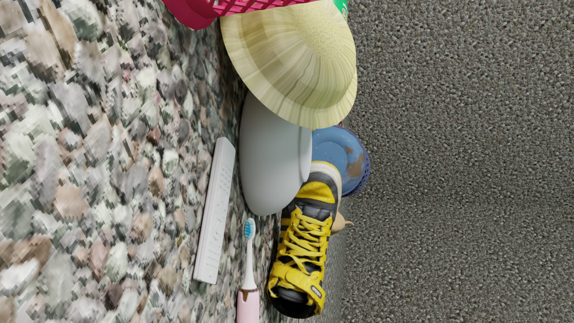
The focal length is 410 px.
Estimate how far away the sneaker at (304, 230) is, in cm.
59.7
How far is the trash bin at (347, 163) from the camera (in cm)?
81.9
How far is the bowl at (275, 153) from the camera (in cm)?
52.9
